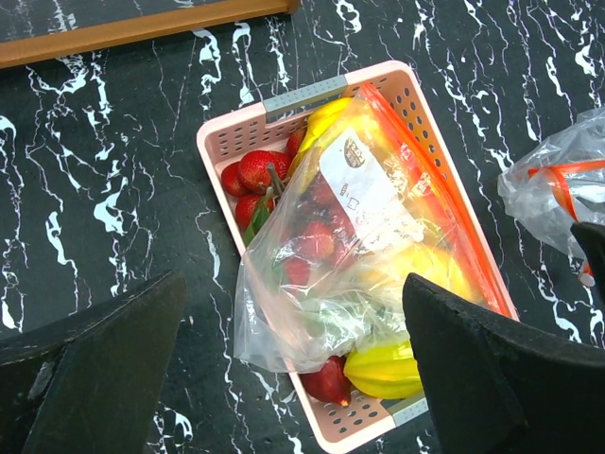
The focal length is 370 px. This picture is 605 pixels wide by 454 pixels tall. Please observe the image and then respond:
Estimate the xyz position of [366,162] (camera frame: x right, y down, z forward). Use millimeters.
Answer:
(61, -58, 318)

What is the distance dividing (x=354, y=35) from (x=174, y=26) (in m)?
0.20

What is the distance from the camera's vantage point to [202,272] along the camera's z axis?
0.38 meters

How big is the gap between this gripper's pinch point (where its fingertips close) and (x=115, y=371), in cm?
7.3

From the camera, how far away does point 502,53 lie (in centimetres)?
45.6

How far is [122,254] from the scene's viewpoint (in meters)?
0.36

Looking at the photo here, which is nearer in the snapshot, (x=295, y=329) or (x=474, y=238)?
(x=295, y=329)

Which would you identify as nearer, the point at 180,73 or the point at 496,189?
the point at 180,73

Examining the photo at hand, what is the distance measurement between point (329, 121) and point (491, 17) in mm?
301

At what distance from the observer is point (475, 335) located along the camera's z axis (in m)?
0.09

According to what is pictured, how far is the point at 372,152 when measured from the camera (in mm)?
319

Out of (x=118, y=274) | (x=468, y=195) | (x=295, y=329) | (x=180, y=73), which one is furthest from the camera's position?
(x=468, y=195)

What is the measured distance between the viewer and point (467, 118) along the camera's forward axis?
0.44 metres

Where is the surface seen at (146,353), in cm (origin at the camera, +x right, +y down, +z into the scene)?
(-4.5, 3.7, 11.1)

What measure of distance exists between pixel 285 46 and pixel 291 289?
27.6 centimetres

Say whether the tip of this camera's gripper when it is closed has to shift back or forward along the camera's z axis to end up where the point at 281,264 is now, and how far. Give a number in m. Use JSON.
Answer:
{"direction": "forward", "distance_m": 0.155}

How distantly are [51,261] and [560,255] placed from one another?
1.842 ft

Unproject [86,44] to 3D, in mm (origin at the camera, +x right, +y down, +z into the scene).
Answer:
(-204, -180, 357)

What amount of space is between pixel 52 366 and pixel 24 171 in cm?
37.2

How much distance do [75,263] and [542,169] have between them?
490 mm

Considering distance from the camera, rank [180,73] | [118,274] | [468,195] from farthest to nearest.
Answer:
[468,195] → [180,73] → [118,274]

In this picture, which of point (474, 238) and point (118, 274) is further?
point (118, 274)

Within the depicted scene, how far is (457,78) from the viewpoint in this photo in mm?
443

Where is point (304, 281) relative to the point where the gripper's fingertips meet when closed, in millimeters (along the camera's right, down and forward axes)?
(9, 24, 156)

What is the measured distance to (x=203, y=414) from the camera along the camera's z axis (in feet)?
1.19

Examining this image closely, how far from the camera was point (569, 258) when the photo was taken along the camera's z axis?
44.3cm

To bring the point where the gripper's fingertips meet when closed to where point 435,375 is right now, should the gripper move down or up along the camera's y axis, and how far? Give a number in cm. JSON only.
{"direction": "down", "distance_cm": 2.5}
